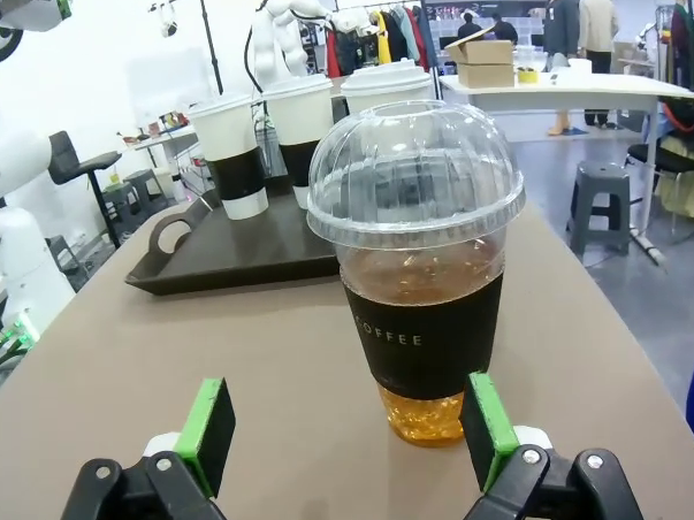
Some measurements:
the depth at the spot at (635, 453), in meters? Tell me briefly.
Answer: Close to 0.178 meters.
depth from camera for the spot at (407, 492)
Answer in meters. Tell me briefly.
Answer: 0.196 meters.
What is the depth separation between the spot at (192, 505) and the spot at (233, 200), the farther of the two, in meters? Tell me briefly.
Answer: 0.482 meters behind.
Out of the spot at (45, 394) and the spot at (510, 180), which one is the farther away? Tell me briefly.
Answer: Looks like the spot at (45, 394).
Distance of the spot at (437, 112) from the lens, in meters? Tell me briefly.
Answer: I'd say 0.146 meters.
Please give distance of the spot at (233, 200) from the spot at (635, 453). Answer in meters. Tell me briefly.
Answer: Somewhere around 0.533 meters.
Between the spot at (510, 180) and the spot at (192, 505), what's the distance, in meters? Tell me briefly.
Answer: I get 0.142 meters.
